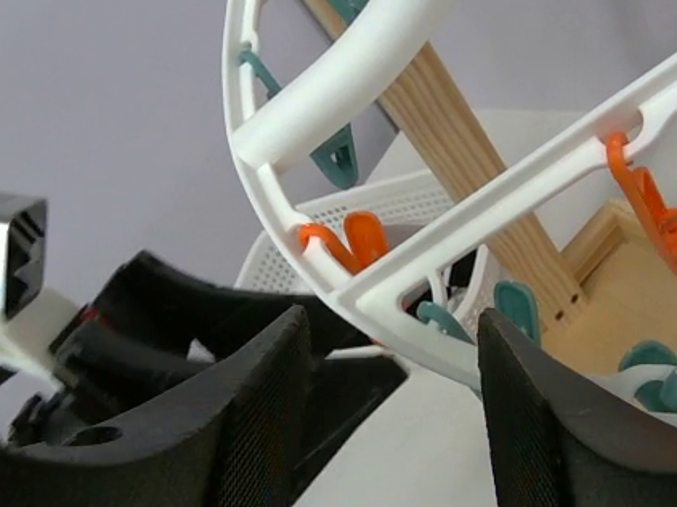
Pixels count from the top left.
Ranking the spot at pixel column 494, row 361 and the spot at pixel column 441, row 385 by depth, the farther comes out as the spot at pixel column 441, row 385.
Ranking the spot at pixel column 291, row 98 and the spot at pixel column 527, row 265 by depth, the farther comes out as the spot at pixel column 527, row 265.
Ranking the spot at pixel column 616, row 61 and the spot at pixel column 541, row 382 by depth, the farther comes out as the spot at pixel column 616, row 61.
